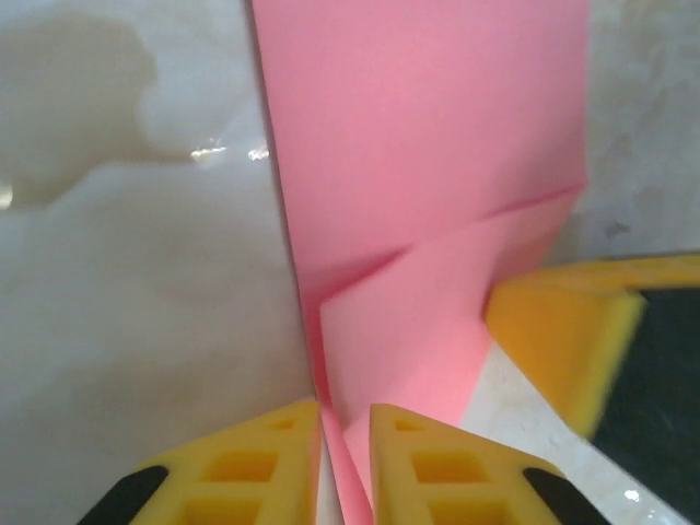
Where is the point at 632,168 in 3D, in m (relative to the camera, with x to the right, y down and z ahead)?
(0.098, -0.033, 0.143)

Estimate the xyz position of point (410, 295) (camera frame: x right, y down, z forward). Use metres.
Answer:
(0.017, 0.008, 0.110)

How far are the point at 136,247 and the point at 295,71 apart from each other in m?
0.045

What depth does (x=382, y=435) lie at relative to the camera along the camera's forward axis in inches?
2.95

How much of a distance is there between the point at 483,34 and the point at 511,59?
0.036 feet

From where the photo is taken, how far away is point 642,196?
5.89 inches

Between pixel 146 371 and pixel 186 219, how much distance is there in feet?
0.102

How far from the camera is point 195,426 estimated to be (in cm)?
9.1

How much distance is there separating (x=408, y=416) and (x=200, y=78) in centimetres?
7.4

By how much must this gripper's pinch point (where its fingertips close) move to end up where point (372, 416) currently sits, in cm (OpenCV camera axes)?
(0.5, -0.5, -0.9)

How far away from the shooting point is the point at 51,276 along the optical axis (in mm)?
73

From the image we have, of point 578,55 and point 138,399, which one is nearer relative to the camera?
point 138,399

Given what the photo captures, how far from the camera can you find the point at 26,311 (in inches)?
2.84

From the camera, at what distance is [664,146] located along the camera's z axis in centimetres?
14.9

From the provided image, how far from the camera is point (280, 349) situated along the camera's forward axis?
0.317 ft

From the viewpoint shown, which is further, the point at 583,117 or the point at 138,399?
the point at 583,117

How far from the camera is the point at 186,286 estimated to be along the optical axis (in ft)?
0.275

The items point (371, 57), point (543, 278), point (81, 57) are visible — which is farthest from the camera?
point (543, 278)

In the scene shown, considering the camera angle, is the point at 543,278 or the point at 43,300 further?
the point at 543,278

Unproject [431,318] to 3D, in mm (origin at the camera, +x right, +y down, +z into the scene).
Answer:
(24, 14, 115)

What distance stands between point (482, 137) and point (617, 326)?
0.055 metres

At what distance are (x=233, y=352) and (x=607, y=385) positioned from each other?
0.251 feet

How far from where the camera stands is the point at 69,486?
82 mm

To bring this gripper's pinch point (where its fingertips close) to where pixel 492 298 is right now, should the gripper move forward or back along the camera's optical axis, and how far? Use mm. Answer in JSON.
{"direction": "forward", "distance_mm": 26}

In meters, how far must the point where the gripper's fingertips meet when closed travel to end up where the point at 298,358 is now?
0.018

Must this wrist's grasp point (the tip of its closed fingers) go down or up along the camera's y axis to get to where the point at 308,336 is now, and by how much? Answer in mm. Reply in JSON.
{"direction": "up", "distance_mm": 18}

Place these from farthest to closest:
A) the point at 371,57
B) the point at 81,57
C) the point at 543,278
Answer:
the point at 543,278 → the point at 371,57 → the point at 81,57
